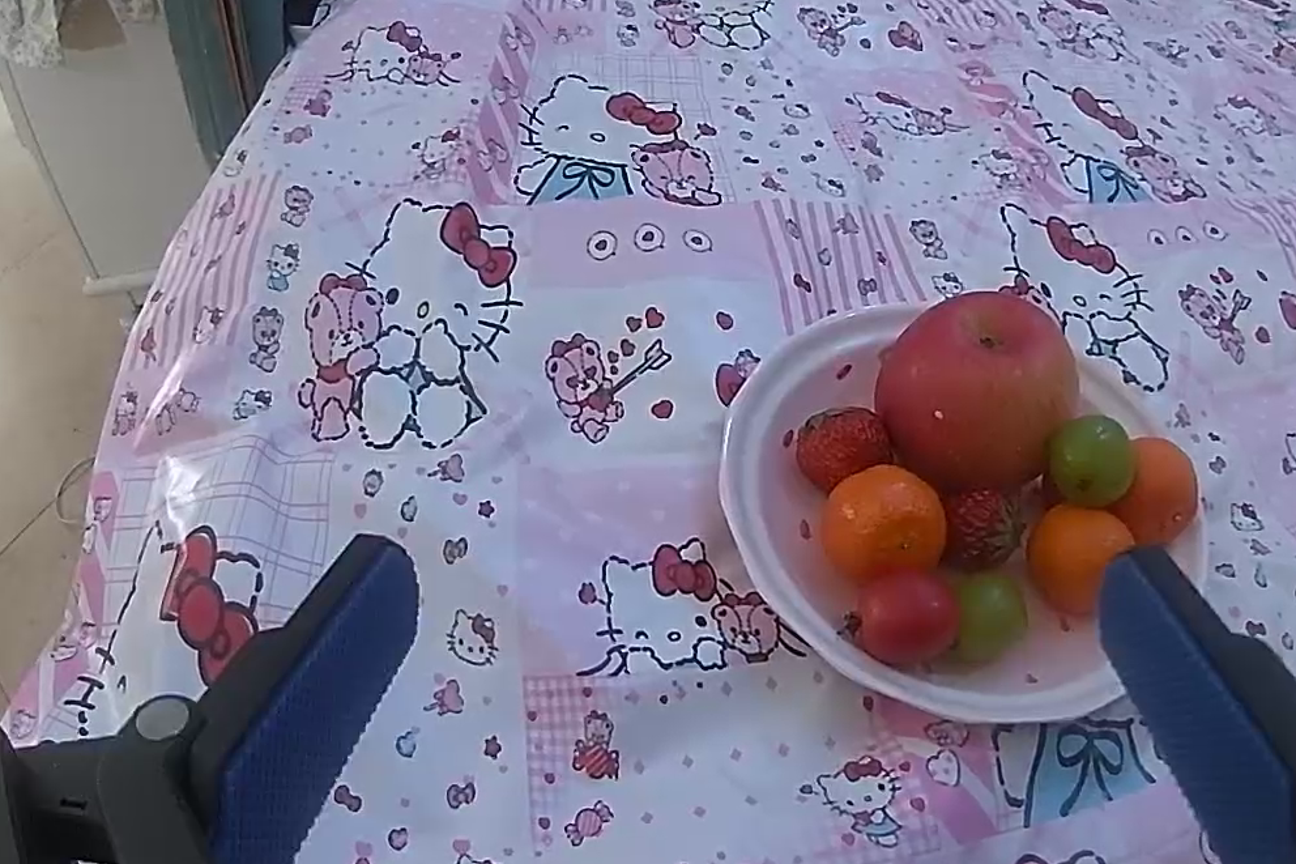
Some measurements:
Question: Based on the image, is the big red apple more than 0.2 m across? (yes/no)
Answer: No

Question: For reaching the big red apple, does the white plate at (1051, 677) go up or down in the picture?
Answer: Up

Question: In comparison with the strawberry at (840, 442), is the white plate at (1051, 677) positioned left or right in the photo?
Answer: Right

